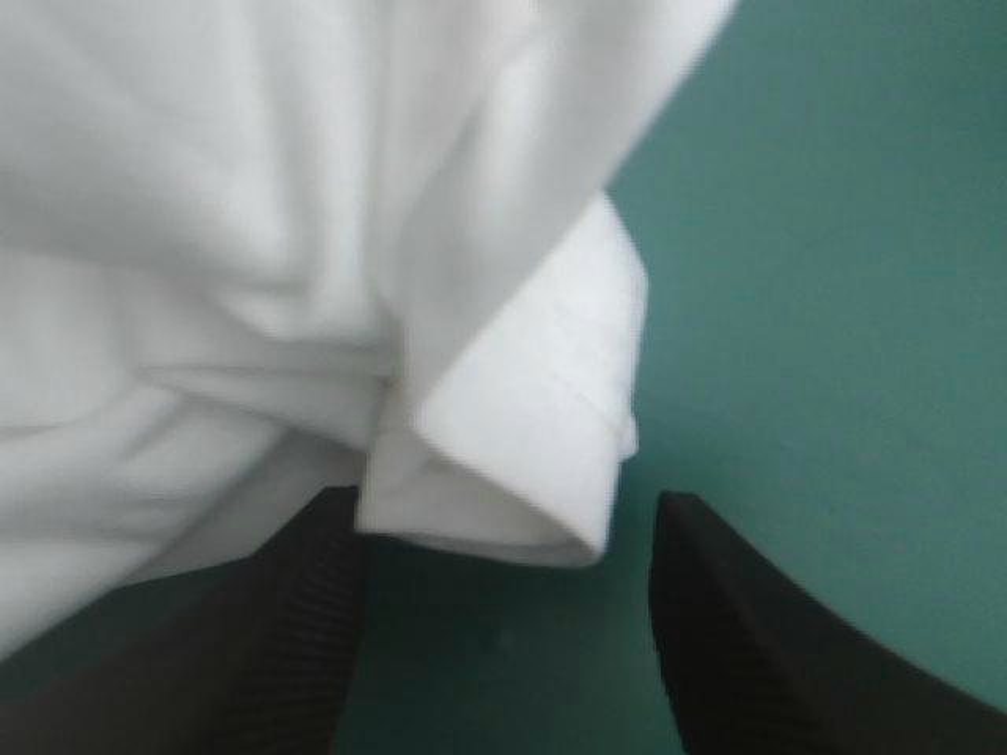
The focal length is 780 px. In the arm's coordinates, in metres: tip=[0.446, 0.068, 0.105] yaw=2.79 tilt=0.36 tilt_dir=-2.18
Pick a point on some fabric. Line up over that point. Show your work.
Fabric: pixel (317, 250)
Spot straight below the gripper: (510, 545)
Offset right in the picture: about -0.025 m
Offset up in the picture: about 0.042 m
Picture right, in the arm's axes = (cos(yaw), sin(yaw)) = (cos(2.79), sin(2.79)) = (-0.939, 0.344)
Picture up, in the arm's axes = (-sin(yaw), cos(yaw)) = (-0.344, -0.939)
Move = offset right * picture right + offset up * picture up = -0.025 * (-0.939, 0.344) + 0.042 * (-0.344, -0.939) = (0.009, -0.048) m
Goal = tip + move = (0.446, 0.068) + (0.009, -0.048) = (0.455, 0.020) m
Distance to move = sqrt(0.009^2 + (-0.048)^2) = 0.049 m
Lined up before the move (within 0.02 m)? 0.049 >= 0.02, so no
